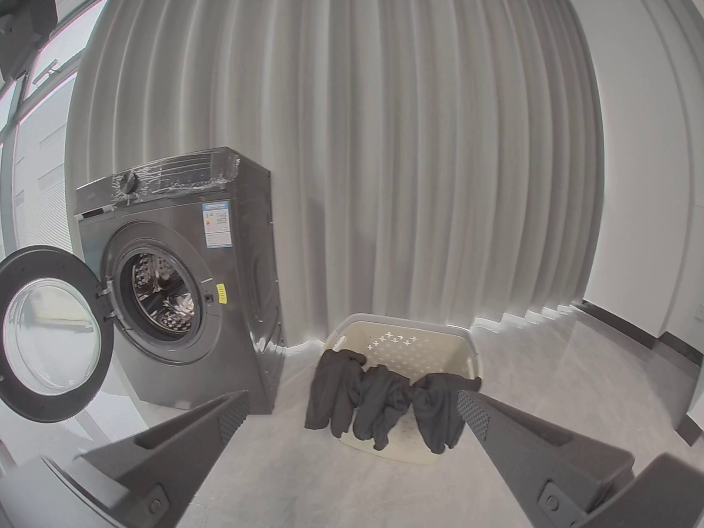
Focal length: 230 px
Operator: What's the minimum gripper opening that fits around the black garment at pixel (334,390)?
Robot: 4.2 inches
